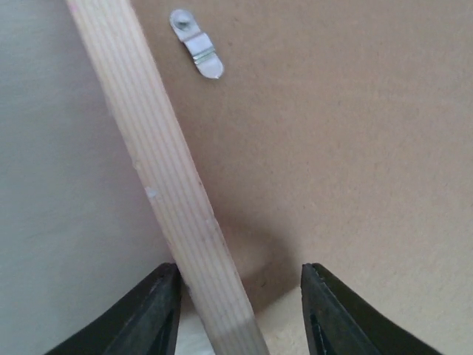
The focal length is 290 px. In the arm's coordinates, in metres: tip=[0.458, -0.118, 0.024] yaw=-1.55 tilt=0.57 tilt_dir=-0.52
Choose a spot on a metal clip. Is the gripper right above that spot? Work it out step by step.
Metal clip: at (197, 42)
Going straight down, the gripper lands at: (241, 280)
Offset right in the picture ≈ -0.012 m
Offset up in the picture ≈ 0.082 m
Picture right, in the arm's axes = (cos(yaw), sin(yaw)) = (cos(-1.55), sin(-1.55)) = (0.021, -1.000)
Picture up, in the arm's axes = (-sin(yaw), cos(yaw)) = (1.000, 0.021)
Move = offset right * picture right + offset up * picture up = -0.012 * (0.021, -1.000) + 0.082 * (1.000, 0.021) = (0.082, 0.014) m
New position = tip + move = (0.458, -0.118) + (0.082, 0.014) = (0.540, -0.104) m
Length of the move = sqrt(0.082^2 + 0.014^2) = 0.083 m
Lined up (within 0.02 m)? 0.083 >= 0.02, so no
